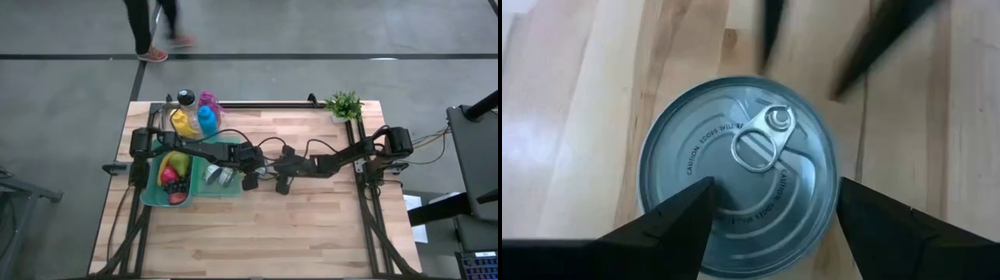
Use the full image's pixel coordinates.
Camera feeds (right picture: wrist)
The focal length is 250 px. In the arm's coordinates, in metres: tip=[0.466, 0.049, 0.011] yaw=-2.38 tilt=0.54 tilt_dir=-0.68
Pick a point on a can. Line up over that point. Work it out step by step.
Can: at (738, 175)
Where the gripper would land: (776, 186)
Offset right in the image: about -0.016 m
Offset up in the image: about 0.004 m
Image right, in the arm's axes = (cos(yaw), sin(yaw)) = (cos(-2.38), sin(-2.38)) = (-0.724, -0.690)
Image up, in the arm's axes = (-sin(yaw), cos(yaw)) = (0.690, -0.724)
Move = offset right * image right + offset up * image up = -0.016 * (-0.724, -0.690) + 0.004 * (0.690, -0.724) = (0.014, 0.008) m
New position = tip + move = (0.466, 0.049) + (0.014, 0.008) = (0.480, 0.057) m
Distance to move = sqrt(0.014^2 + 0.008^2) = 0.016 m
Lined up before moving (within 0.02 m)? 0.016 < 0.02, so yes
